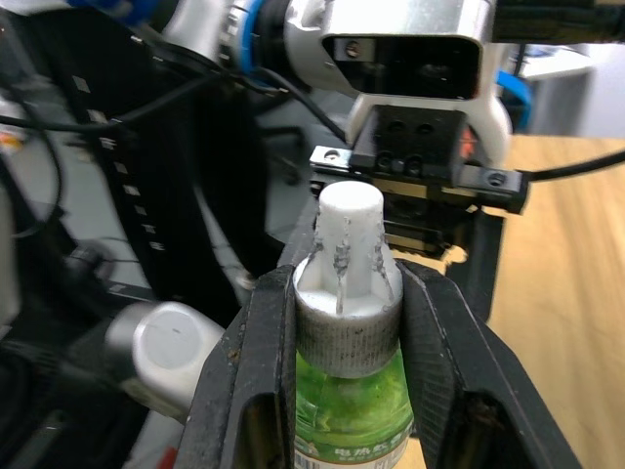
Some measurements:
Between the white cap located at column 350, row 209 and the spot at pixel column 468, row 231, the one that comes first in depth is the white cap located at column 350, row 209.
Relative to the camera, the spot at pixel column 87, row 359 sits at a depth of 324 millimeters.
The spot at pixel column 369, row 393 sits 93 millimeters from the camera.
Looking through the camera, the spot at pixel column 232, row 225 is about 990 millimeters away.
